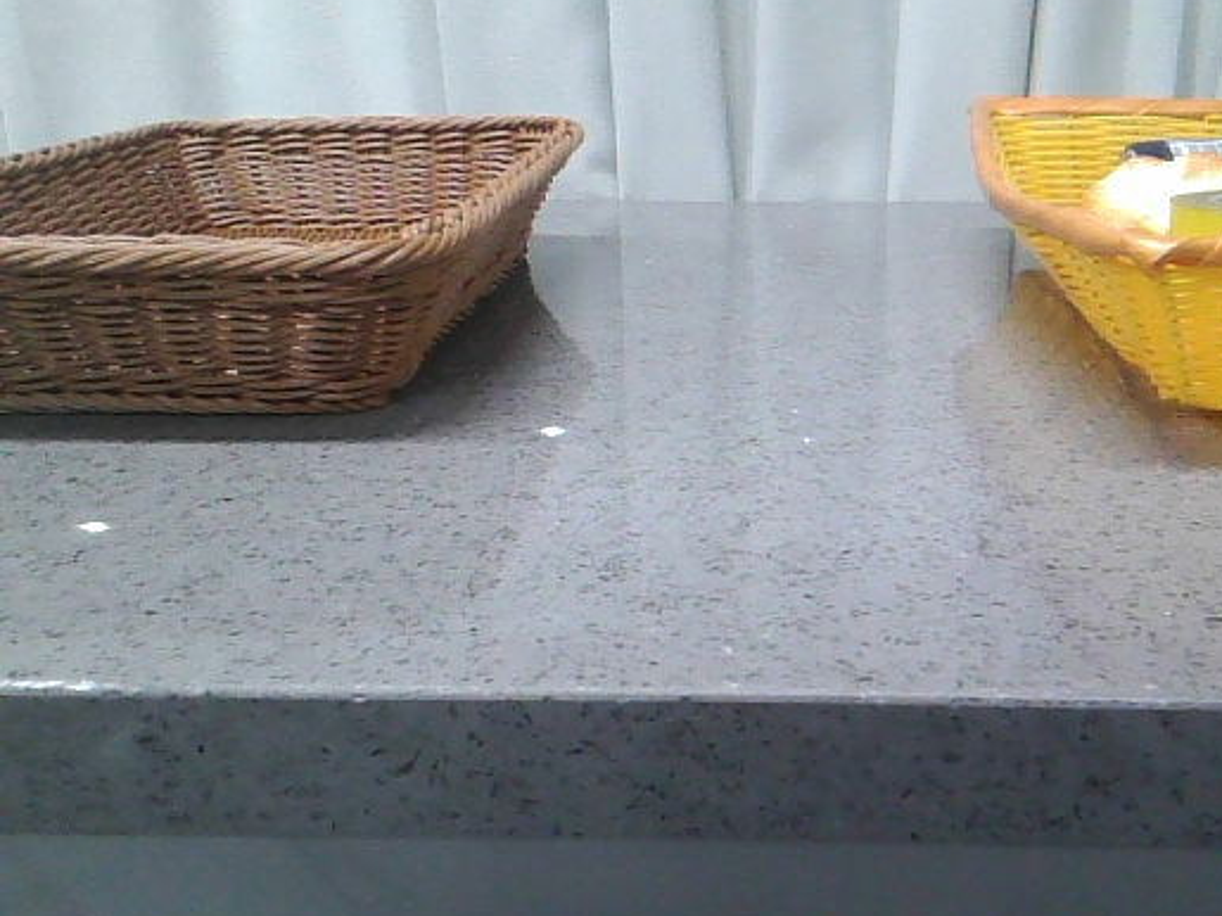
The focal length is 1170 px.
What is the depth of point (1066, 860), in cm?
29.1
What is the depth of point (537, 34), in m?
0.795
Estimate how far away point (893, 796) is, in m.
0.259
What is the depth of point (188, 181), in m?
0.648
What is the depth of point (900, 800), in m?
0.260
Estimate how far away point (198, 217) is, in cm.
64.7
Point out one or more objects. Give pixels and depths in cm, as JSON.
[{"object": "white orange plush toy", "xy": [1137, 191], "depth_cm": 58.3}, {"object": "brown wicker basket", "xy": [174, 264], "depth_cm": 35.2}, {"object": "white curtain", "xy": [679, 81], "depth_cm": 80.0}]
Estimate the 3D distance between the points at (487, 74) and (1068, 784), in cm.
70.6
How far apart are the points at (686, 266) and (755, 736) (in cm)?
64.5
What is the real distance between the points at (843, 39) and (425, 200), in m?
0.326
